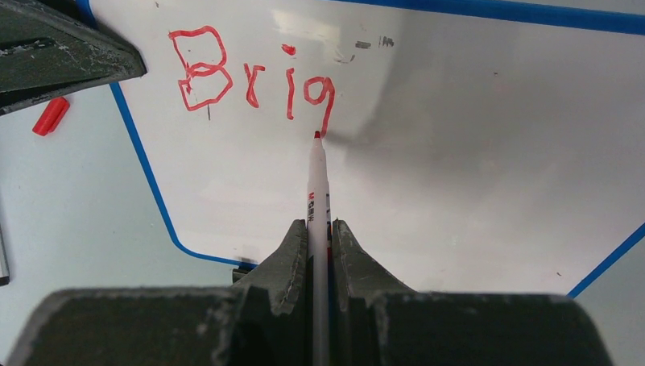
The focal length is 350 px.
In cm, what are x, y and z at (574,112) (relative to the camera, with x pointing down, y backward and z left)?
(-3.0, -14.6, -10.8)

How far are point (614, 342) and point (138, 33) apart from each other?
386mm

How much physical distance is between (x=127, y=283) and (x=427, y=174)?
0.899 feet

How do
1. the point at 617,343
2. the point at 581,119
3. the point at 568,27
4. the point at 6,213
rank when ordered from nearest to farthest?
1. the point at 568,27
2. the point at 581,119
3. the point at 617,343
4. the point at 6,213

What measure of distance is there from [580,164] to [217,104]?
0.179 meters

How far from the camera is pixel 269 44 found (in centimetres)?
15.1

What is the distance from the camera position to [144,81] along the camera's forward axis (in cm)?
17.4

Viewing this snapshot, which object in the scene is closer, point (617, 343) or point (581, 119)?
point (581, 119)

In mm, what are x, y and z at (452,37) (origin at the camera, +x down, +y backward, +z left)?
(-57, -135, -51)

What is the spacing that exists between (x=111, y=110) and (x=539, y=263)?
0.371m

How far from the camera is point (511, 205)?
18.7 cm

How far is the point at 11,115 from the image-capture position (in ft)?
1.079

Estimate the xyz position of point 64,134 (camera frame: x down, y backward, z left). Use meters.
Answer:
(-0.046, -0.324, 0.243)

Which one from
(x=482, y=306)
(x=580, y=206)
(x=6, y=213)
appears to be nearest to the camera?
(x=482, y=306)

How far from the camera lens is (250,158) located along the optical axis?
0.649 feet

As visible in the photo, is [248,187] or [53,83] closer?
[53,83]

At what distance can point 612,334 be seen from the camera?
0.269 m

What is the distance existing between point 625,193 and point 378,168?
12.2 centimetres

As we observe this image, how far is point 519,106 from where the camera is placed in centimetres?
14.9

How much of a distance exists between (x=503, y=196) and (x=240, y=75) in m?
0.149

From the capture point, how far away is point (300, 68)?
0.156 m

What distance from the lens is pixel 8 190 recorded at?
32.0 centimetres

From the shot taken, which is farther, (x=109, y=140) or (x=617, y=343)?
(x=109, y=140)
